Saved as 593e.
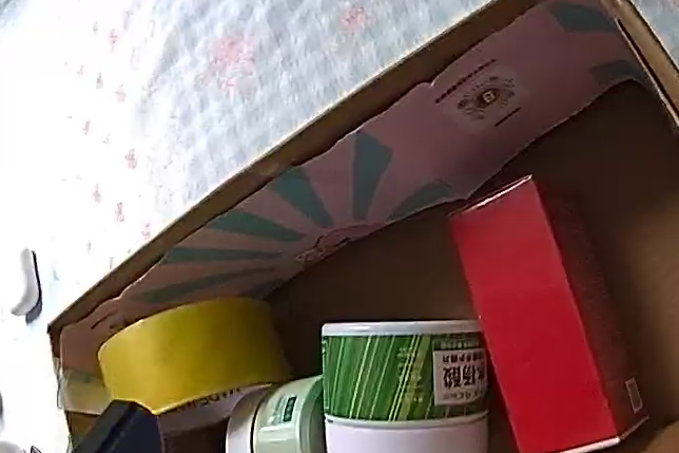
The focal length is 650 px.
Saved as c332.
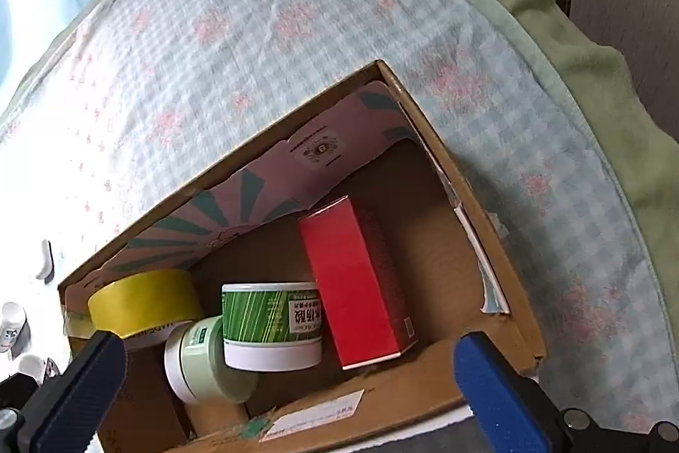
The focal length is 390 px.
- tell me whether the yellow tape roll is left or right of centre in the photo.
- left
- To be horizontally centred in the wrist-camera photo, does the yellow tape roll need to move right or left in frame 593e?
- right
